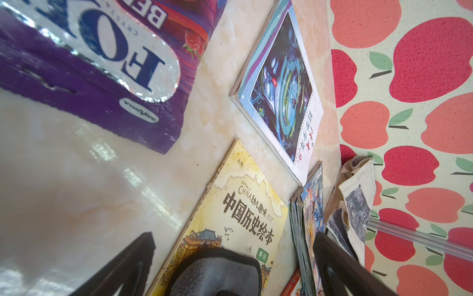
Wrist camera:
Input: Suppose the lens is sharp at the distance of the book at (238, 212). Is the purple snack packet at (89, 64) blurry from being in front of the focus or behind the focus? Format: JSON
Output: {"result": "in front of the focus"}
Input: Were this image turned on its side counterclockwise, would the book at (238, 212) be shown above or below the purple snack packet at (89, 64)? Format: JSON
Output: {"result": "above"}
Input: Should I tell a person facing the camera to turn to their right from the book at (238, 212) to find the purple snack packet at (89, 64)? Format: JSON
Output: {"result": "yes"}
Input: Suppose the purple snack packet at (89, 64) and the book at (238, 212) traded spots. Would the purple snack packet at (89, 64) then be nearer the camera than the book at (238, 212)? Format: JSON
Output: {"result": "no"}
